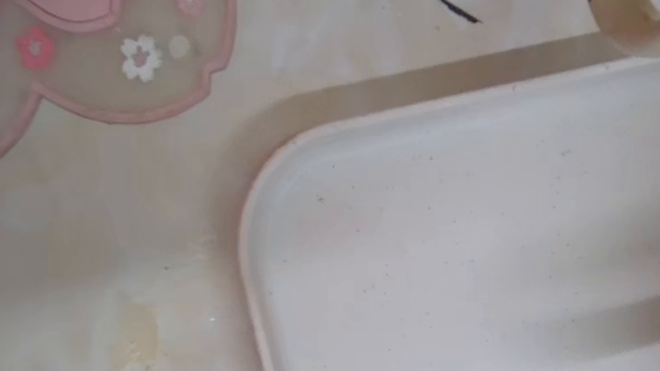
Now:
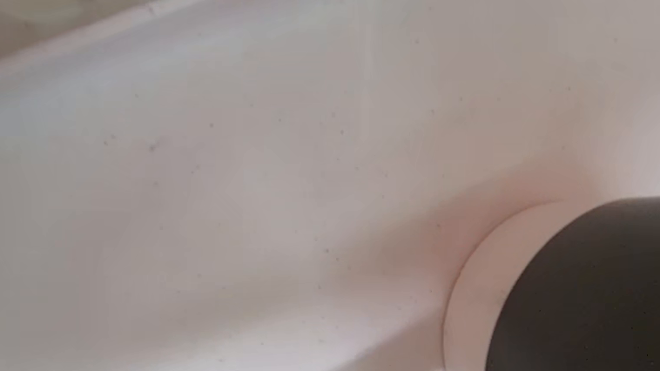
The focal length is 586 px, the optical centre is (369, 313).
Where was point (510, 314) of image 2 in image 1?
out of view
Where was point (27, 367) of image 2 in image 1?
[453, 282]
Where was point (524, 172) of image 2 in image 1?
out of view
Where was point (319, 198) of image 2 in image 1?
[652, 208]
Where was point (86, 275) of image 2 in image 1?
[503, 228]
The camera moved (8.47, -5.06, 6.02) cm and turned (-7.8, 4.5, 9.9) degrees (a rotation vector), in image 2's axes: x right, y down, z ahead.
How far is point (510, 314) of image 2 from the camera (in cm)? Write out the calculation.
Match in image 1: out of view, so can't triangulate
Depth ≈ 12.8 cm
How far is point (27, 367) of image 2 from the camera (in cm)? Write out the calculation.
Match in image 1: (453, 282)
Lens distortion: small
Without the rotation = (453, 282) rotated by (7.8, -4.5, -9.9) degrees = (394, 192)
Shift in x = 394 - 27 = 367 px
Pixels from centre = 394 - 369 = 25 px
Depth = (focal length × move right - pixels from centre × move ahead) / shift = (586 × 8.47 - 25 × 6.02) / 367 = (4963.42 - 150.5) / 367 = 4812.92 / 367 = 13.1 cm
